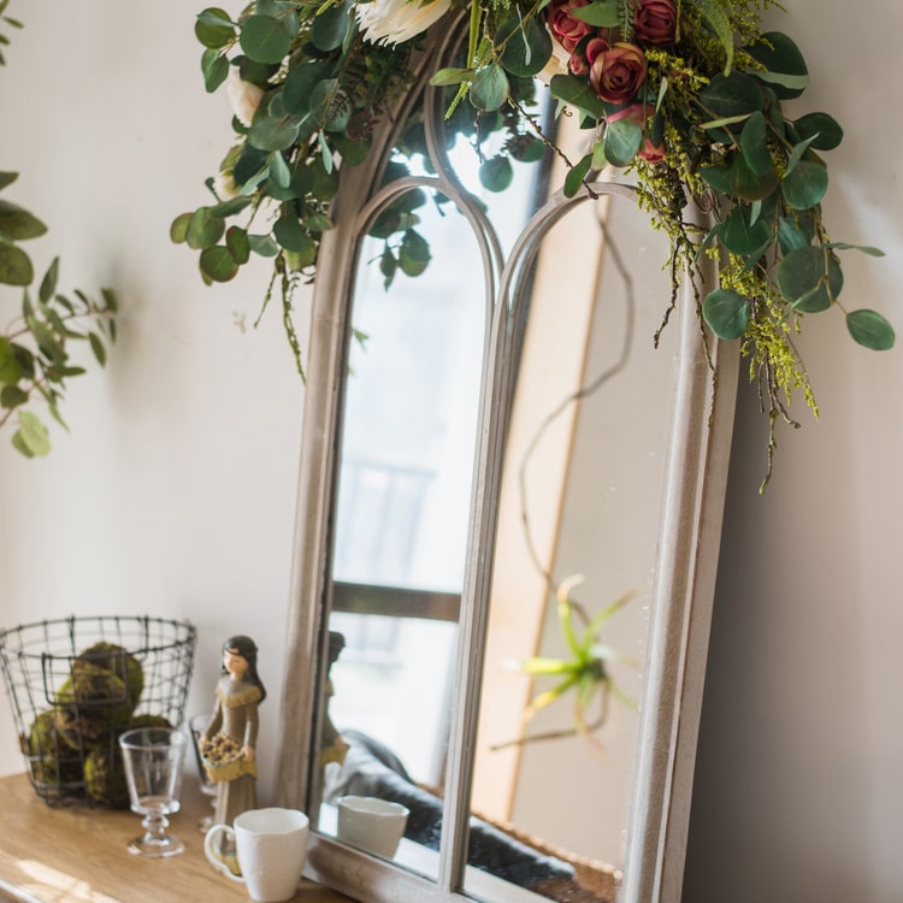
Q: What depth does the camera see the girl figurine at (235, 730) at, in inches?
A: 53.4in.
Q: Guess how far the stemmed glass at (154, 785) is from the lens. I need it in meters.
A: 1.392m.
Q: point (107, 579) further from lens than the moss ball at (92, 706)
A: Yes.
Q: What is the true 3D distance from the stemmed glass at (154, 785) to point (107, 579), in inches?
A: 13.7in.
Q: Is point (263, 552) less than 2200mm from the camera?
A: Yes.
